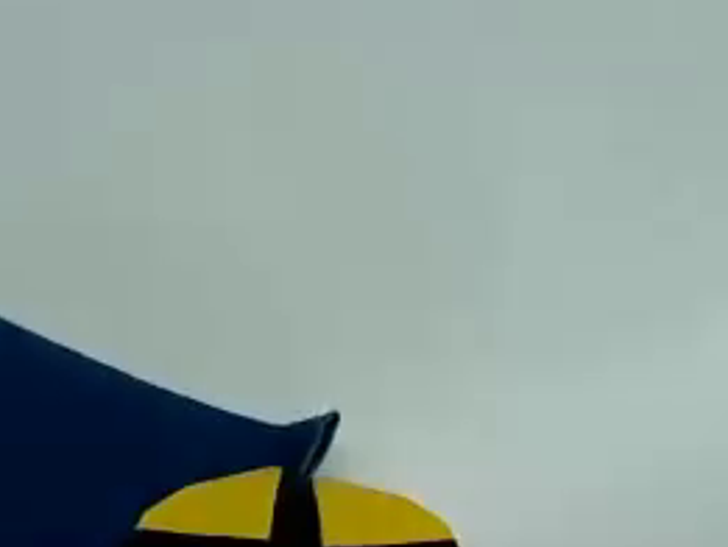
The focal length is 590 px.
Q: How far from the spot at pixel x=126, y=182 is the big white table at x=475, y=177?
A) 6.4 centimetres
B) 12.2 centimetres
A: B)
Q: Now find how far the spot at pixel x=570, y=514 is from the spot at pixel x=603, y=327.
A) 0.9 centimetres
B) 6.4 centimetres
C) 1.7 centimetres
D) 3.3 centimetres
A: B)
Q: depth check: the big white table at x=475, y=177 vs the spot at pixel x=216, y=383, which is farther
A) the spot at pixel x=216, y=383
B) the big white table at x=475, y=177
A: B)
